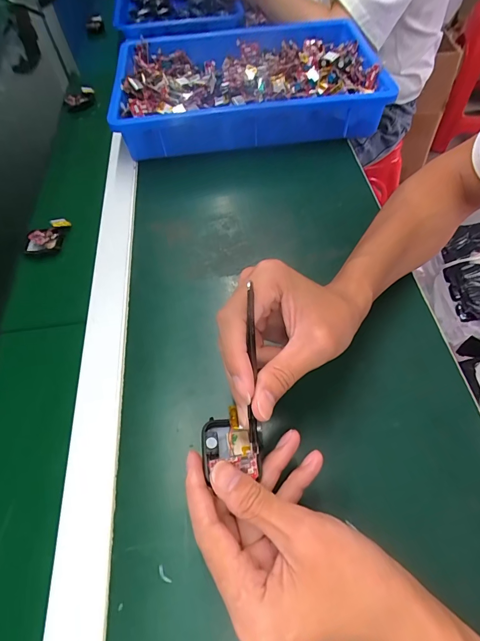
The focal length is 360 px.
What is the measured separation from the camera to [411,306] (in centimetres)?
35.0

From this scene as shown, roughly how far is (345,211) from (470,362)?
0.247 m

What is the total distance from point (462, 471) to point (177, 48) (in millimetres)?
678

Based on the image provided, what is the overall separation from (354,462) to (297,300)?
140mm

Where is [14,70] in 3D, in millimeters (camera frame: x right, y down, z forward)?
(-792, -876, 1279)

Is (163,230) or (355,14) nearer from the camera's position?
(163,230)

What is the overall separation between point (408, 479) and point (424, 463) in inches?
0.69

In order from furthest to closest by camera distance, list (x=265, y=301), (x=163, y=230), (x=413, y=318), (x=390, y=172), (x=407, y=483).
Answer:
1. (x=390, y=172)
2. (x=163, y=230)
3. (x=413, y=318)
4. (x=407, y=483)
5. (x=265, y=301)

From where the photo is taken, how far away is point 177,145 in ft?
1.587

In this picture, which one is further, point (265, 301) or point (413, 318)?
point (413, 318)

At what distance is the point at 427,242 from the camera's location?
35.5 cm

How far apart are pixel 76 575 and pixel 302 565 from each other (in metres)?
0.328

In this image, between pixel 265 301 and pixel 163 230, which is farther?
pixel 163 230

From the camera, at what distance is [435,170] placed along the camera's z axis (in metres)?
0.381

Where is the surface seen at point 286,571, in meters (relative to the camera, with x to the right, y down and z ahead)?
(0.024, 0.130, 0.188)

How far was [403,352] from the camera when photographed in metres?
0.333

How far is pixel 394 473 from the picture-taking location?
27.7cm

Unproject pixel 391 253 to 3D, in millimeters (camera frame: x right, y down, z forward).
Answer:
(132, -58, 317)

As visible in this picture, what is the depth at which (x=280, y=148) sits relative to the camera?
498mm

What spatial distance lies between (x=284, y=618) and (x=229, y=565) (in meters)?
0.034

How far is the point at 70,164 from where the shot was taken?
29.54 inches

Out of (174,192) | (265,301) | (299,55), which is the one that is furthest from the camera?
(299,55)

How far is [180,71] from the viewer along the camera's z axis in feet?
1.850
